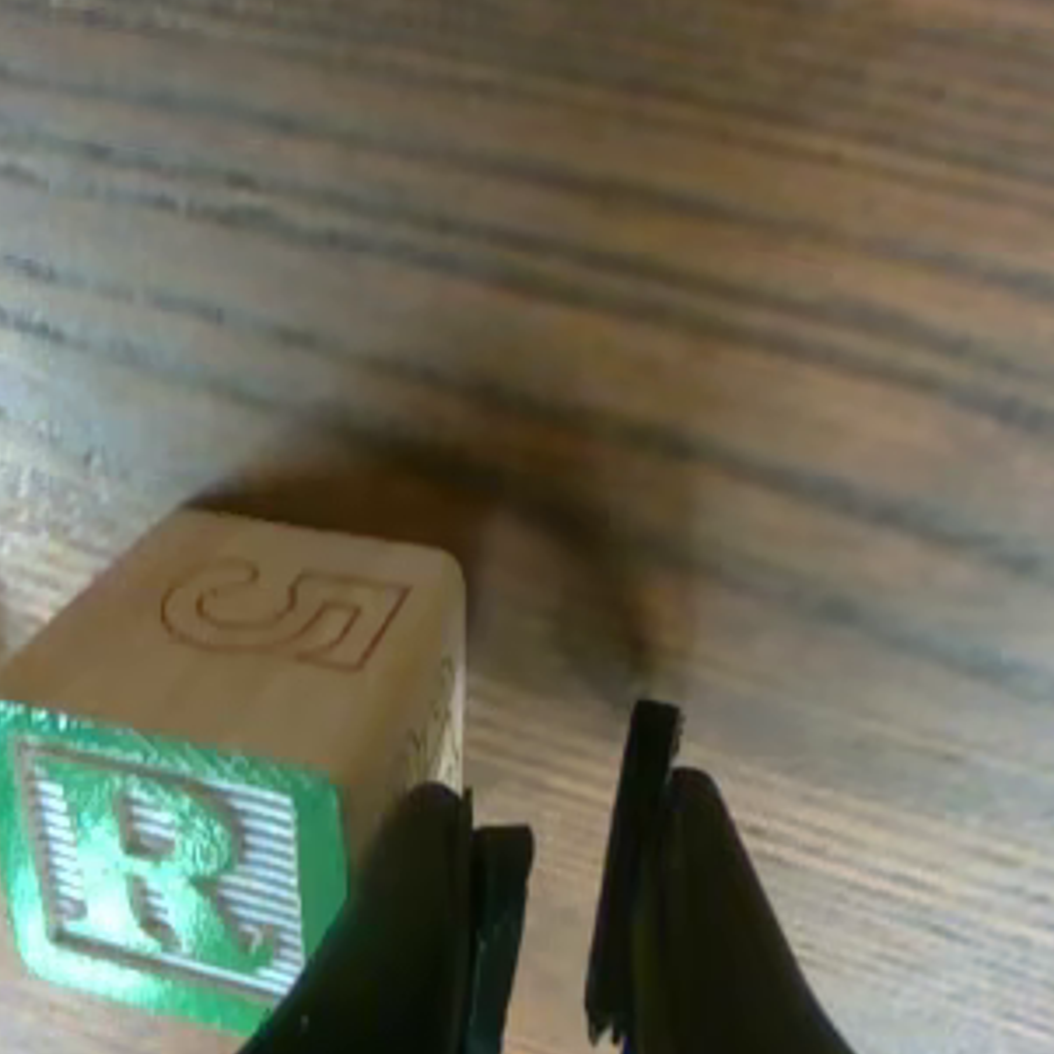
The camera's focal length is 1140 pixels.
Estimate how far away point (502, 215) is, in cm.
8.8
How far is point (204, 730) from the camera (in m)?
0.08
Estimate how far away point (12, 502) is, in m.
0.11
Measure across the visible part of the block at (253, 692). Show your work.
Actual span: about 4.7 cm
Edge pixels: (29, 966), (376, 544)
Span in pixels = sqrt((376 - 29)^2 + (966 - 544)^2) = 546 px
